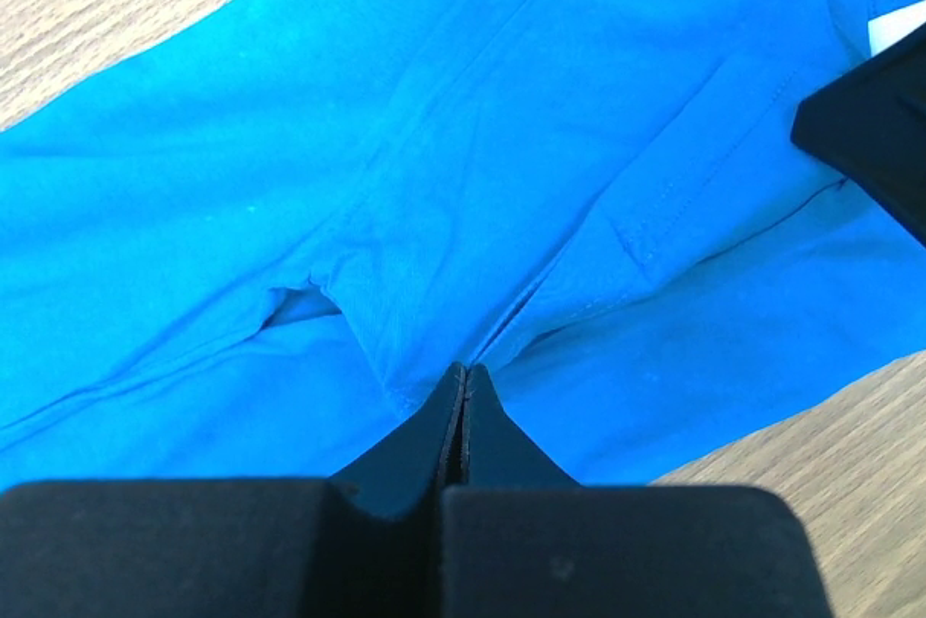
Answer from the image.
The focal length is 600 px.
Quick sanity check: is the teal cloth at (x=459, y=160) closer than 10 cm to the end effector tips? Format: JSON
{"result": true}

